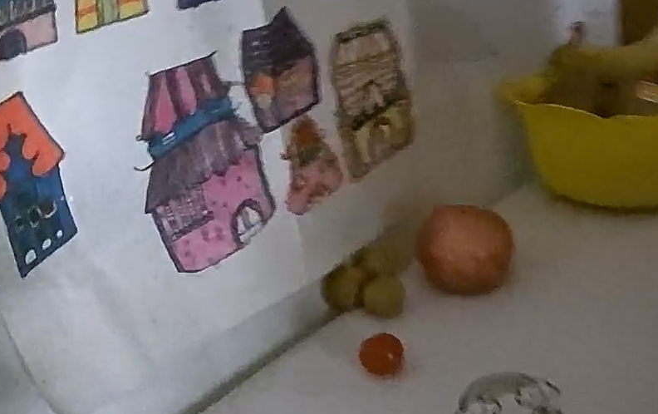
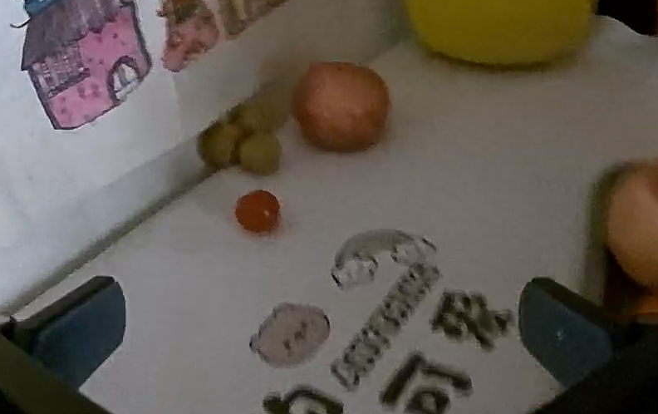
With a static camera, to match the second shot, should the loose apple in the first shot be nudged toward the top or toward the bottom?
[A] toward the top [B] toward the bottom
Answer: [A] toward the top
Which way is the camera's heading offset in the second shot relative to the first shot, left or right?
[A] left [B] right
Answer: [B] right
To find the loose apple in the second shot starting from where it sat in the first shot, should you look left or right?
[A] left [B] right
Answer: [A] left
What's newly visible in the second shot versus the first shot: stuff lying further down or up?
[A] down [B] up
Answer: [A] down
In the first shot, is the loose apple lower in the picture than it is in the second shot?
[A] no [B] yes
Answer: [B] yes
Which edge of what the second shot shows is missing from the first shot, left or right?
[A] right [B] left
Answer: [A] right
